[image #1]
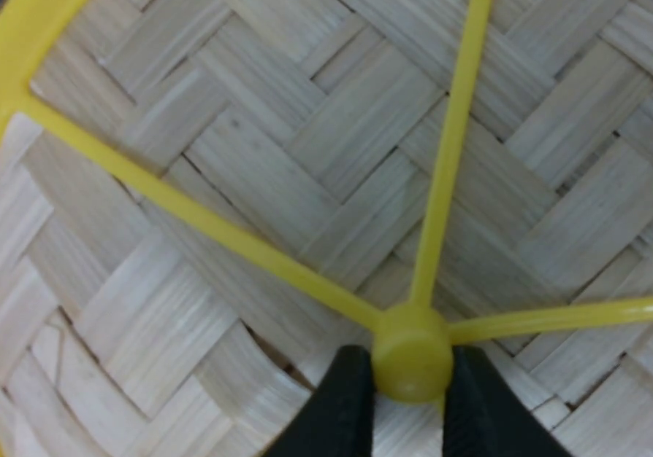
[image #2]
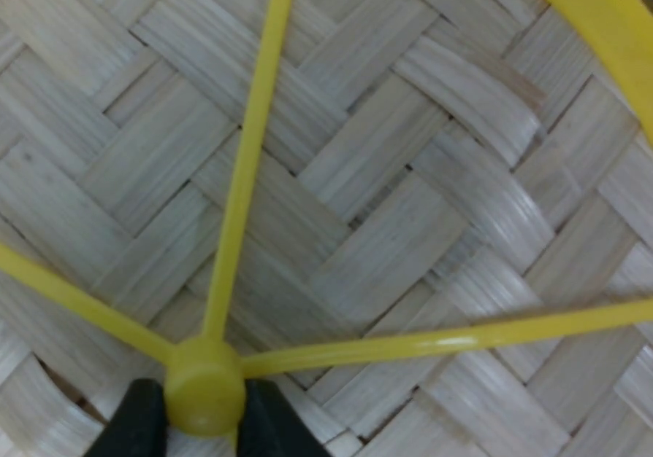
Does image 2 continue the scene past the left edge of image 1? no
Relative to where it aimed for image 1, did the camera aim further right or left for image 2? right
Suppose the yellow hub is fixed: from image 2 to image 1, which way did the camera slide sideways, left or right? left
